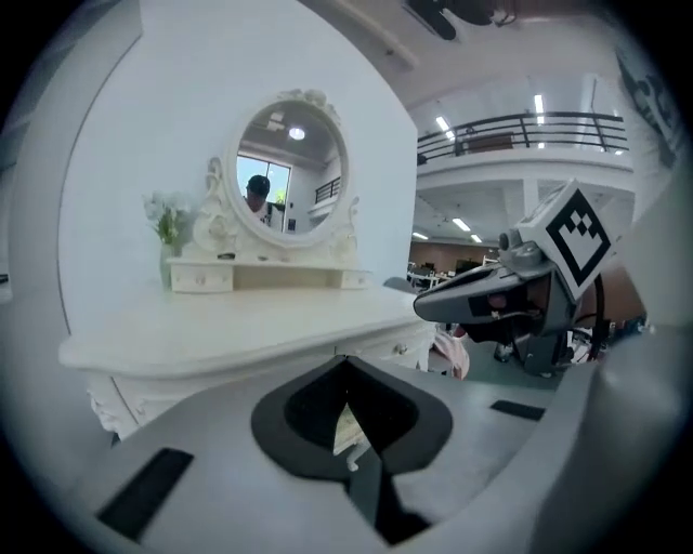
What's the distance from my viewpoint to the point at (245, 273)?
18.7 inches
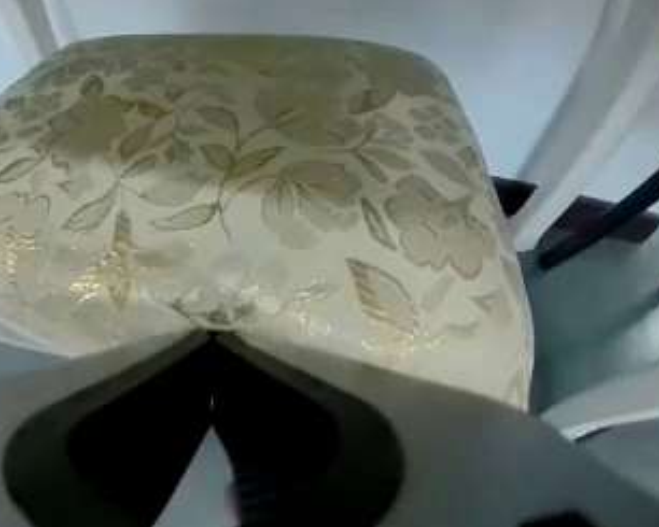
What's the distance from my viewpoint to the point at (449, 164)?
6.0 inches
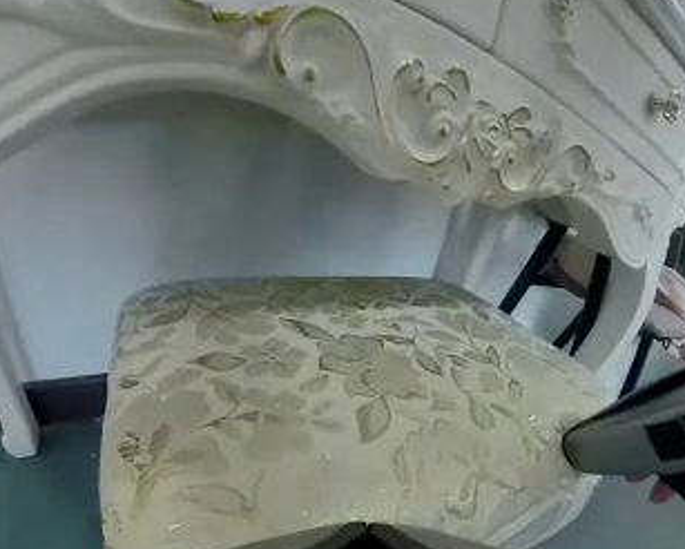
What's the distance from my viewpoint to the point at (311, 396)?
5.5 inches
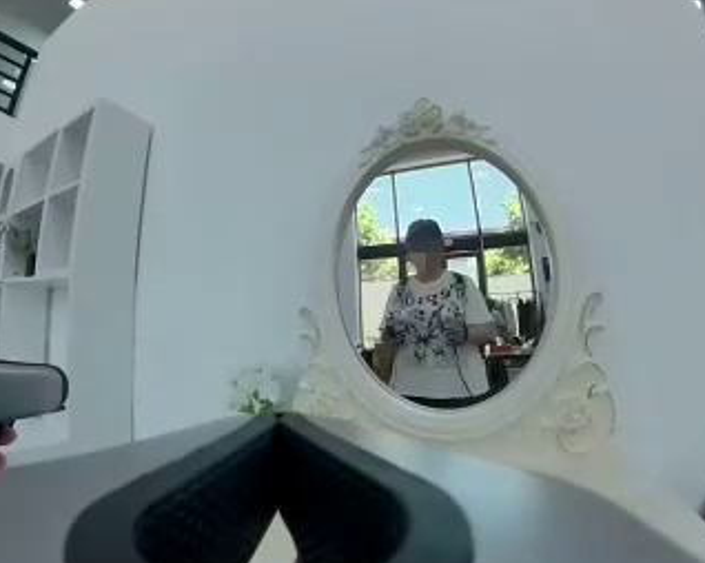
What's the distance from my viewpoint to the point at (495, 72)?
27.6 inches
